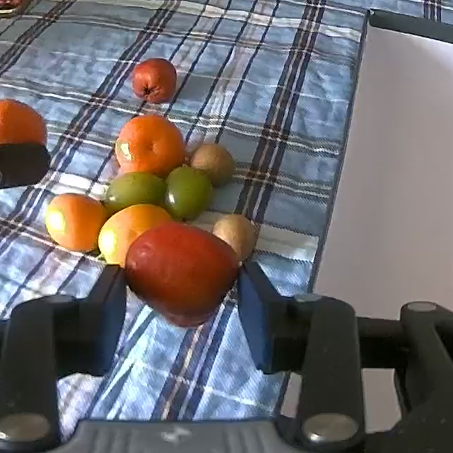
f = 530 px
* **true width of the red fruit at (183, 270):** 2.9 cm
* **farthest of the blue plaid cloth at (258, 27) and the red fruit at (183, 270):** the blue plaid cloth
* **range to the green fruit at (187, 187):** 27.6 cm
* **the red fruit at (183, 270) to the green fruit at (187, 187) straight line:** 14.1 cm
